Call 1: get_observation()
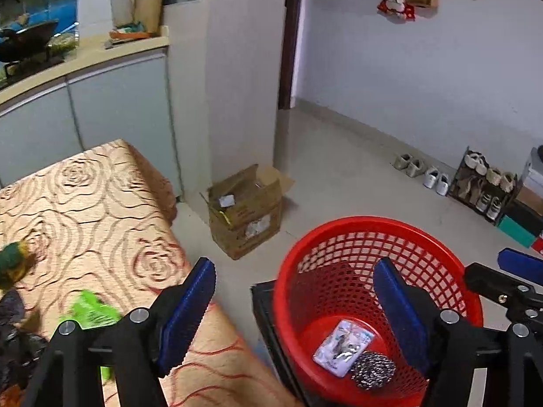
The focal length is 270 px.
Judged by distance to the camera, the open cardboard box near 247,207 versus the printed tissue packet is farther.
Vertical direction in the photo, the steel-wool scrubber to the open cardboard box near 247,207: up.
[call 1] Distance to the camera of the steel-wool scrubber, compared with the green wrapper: farther.
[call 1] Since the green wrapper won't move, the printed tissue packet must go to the left in the image to meet it.
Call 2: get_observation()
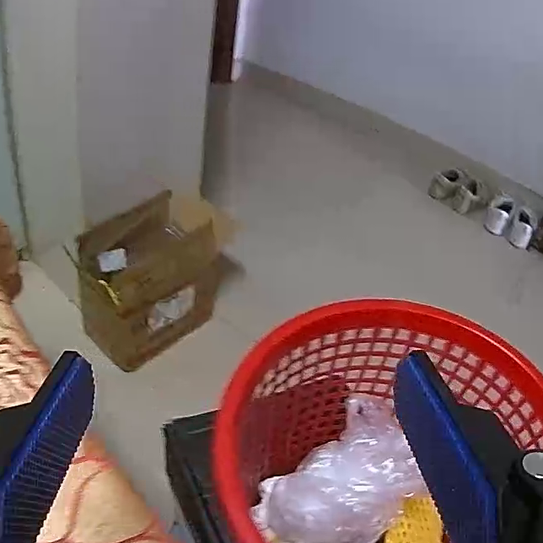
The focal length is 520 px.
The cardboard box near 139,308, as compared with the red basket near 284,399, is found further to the left in the image.
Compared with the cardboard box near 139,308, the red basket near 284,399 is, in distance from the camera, closer.
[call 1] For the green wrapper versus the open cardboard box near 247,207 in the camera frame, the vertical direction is down.
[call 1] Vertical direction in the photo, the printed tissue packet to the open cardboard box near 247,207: up.
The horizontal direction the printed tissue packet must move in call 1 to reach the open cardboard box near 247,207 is left.
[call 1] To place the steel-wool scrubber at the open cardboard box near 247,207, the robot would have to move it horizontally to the left in the image.
